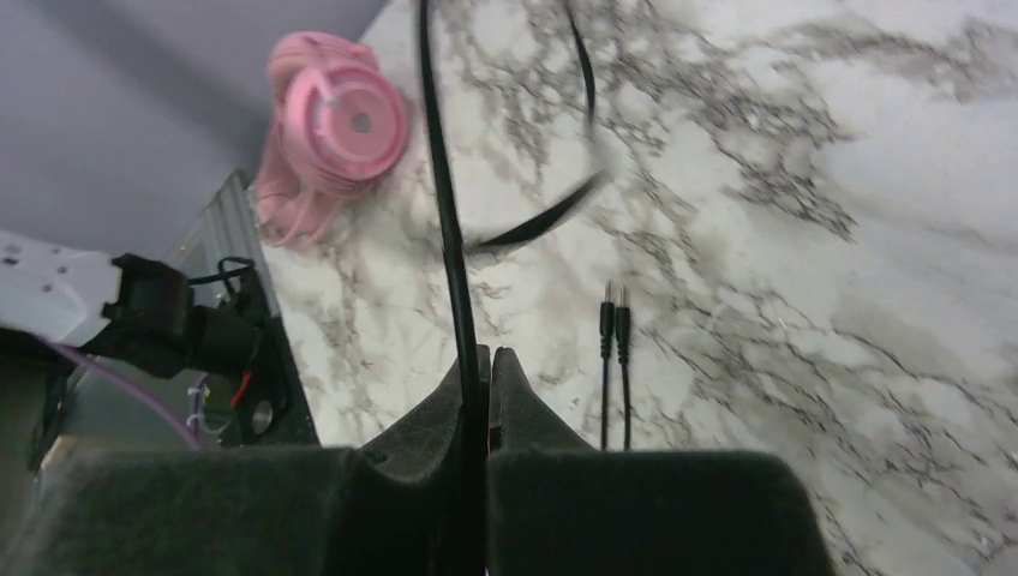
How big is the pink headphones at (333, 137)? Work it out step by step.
Actual span: about 17.3 cm
Edge pixels: (325, 232), (343, 40)
Apparent span = sqrt((343 - 325)^2 + (232 - 40)^2) = 193 px
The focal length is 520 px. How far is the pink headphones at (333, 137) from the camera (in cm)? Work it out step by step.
Distance from the camera = focal length * actual span / apparent span = 520 * 17.3 / 193 = 46.6 cm
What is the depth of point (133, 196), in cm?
66.2
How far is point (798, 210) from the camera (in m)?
0.27
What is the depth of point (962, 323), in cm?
22.3
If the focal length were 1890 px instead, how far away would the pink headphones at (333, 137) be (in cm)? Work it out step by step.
Distance from the camera = focal length * actual span / apparent span = 1890 * 17.3 / 193 = 169.4 cm
